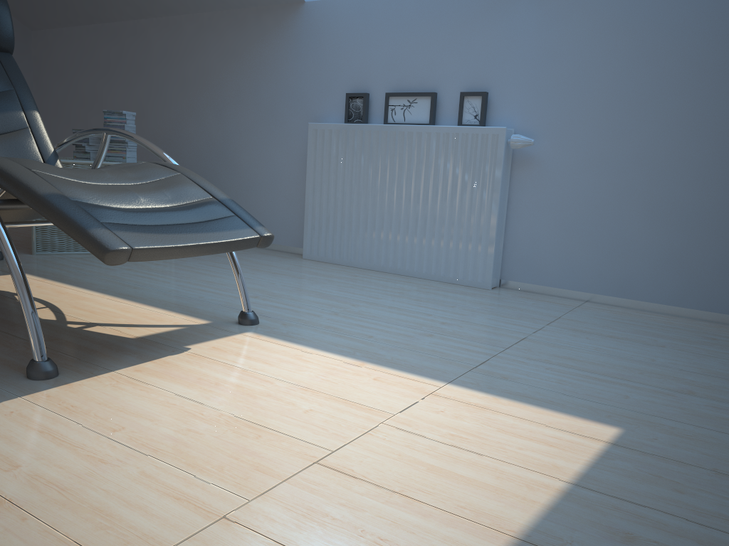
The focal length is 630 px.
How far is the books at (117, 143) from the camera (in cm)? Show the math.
Edges: (119, 110), (121, 162)
Actual size ≈ 30.4 cm
Apparent size = sqrt((121 - 119)^2 + (162 - 110)^2) = 52 px
Distance from the camera = focal length * actual size / apparent size = 630 * 30.4 / 52 = 368.3 cm
